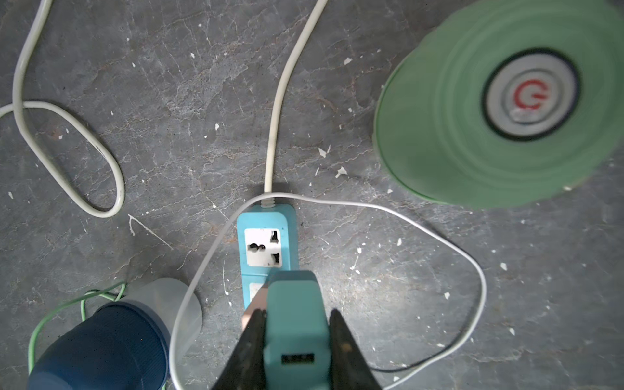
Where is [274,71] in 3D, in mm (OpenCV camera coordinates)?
(-24, -106, 201)

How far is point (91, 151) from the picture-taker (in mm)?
258

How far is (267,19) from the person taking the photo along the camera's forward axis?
19.6 cm

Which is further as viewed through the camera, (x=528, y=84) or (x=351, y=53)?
(x=351, y=53)

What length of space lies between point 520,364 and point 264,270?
0.787 feet

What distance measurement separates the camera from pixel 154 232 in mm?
255

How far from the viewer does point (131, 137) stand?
24.3cm

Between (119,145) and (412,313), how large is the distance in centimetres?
35.2

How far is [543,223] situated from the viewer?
0.175 meters

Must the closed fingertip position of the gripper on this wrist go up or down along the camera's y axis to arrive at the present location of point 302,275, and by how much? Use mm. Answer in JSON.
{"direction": "up", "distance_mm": 17}

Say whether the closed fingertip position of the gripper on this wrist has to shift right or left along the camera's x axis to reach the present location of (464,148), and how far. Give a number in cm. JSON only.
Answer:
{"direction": "right", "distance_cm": 6.2}

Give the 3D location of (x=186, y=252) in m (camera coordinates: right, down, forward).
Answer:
(-0.130, 0.061, 0.250)

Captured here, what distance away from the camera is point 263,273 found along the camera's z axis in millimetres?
196

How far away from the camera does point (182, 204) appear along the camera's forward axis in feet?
0.793

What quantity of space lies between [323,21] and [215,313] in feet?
0.980

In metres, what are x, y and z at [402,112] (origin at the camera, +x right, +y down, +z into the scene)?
(0.047, -0.036, 0.101)

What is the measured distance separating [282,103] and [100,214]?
0.249 meters

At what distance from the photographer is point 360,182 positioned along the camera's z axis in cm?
19.9

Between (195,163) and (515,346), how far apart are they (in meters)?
0.340

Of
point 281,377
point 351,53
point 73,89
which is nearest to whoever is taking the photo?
point 281,377

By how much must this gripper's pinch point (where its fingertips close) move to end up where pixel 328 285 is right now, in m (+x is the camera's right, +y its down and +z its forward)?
(0.027, 0.034, 0.124)

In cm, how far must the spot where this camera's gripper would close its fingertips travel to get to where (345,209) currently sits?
12.4

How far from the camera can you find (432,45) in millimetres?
88

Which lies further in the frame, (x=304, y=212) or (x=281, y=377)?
(x=304, y=212)

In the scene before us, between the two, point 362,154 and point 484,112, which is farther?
point 362,154

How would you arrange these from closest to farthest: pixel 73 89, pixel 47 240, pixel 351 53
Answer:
pixel 351 53 → pixel 73 89 → pixel 47 240

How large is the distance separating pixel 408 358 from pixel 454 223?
13.1cm
